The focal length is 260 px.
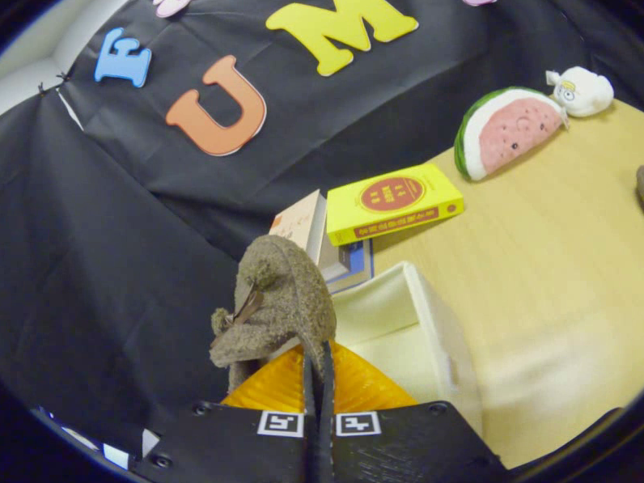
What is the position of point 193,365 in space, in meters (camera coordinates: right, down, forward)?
(-0.469, 0.527, 0.764)

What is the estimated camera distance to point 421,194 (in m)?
0.460

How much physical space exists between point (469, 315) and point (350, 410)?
0.289 metres

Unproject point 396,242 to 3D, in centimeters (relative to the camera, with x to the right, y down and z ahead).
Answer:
(15.0, 0.3, 51.2)

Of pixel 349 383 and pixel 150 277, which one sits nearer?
pixel 349 383

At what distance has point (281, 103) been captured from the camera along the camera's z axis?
650 mm

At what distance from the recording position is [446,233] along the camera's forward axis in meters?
0.437

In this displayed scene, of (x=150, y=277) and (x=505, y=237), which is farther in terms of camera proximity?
(x=150, y=277)

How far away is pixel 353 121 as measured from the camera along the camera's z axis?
67.0 cm

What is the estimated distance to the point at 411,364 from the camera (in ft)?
0.984

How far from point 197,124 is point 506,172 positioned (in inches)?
35.24

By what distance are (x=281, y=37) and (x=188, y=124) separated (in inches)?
17.57

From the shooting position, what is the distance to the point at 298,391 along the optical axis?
3.72 inches

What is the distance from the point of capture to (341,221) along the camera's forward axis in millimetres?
482

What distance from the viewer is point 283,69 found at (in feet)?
1.896

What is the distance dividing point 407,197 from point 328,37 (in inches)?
22.12

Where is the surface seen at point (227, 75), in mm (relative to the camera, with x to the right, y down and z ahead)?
(-292, -567, 592)

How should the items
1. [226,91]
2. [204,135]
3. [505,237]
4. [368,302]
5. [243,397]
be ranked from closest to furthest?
[243,397], [368,302], [505,237], [226,91], [204,135]

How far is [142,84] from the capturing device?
0.584 metres

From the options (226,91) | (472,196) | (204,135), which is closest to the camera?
(472,196)

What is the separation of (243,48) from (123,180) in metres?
0.689

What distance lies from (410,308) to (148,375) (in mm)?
917

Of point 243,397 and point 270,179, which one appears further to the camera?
point 270,179
